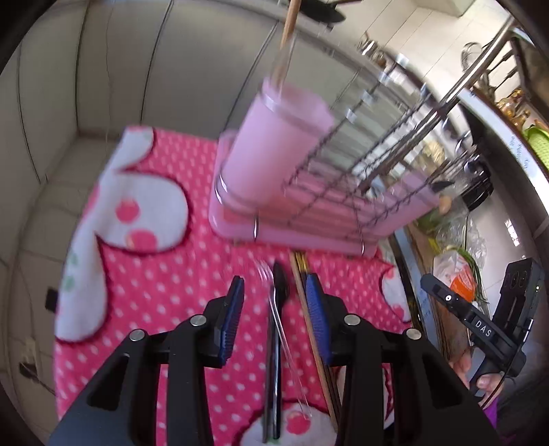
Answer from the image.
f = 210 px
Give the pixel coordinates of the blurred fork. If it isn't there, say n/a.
column 274, row 308
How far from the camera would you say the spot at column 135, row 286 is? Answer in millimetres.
162 millimetres
